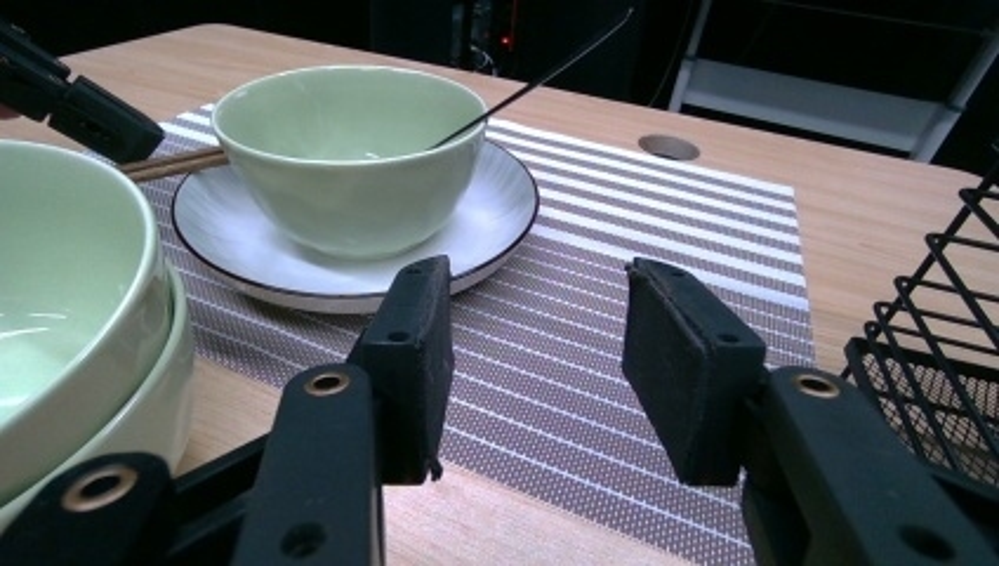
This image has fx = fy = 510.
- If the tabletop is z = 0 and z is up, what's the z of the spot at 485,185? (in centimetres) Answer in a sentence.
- It's 1.8 centimeters up.
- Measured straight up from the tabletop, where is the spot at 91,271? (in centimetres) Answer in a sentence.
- It's 5.6 centimeters up.
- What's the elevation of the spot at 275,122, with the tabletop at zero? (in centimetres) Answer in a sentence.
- It's 5.6 centimeters up.
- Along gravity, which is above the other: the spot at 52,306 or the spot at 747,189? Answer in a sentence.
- The spot at 52,306 is higher.
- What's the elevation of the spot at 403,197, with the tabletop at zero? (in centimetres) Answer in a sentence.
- It's 5.6 centimeters up.
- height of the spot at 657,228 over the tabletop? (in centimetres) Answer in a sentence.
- Its height is 0.0 centimeters.
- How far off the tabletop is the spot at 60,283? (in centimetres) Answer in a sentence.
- Its height is 5.0 centimeters.
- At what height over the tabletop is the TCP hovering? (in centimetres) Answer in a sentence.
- The drop is 8.8 centimeters.
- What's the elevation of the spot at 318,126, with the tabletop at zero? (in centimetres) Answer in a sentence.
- It's 4.7 centimeters up.
